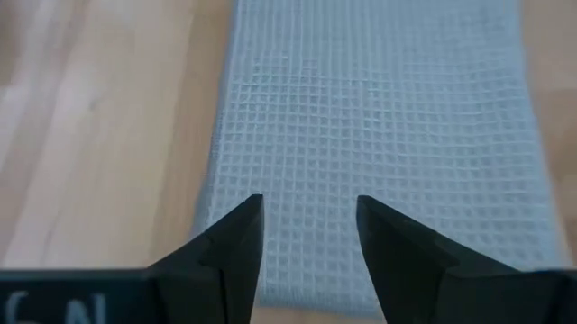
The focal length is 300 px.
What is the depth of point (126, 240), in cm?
17.5
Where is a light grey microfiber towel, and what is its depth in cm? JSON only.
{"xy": [375, 108], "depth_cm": 18.6}
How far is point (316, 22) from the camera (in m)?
0.213
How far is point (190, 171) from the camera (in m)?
0.185
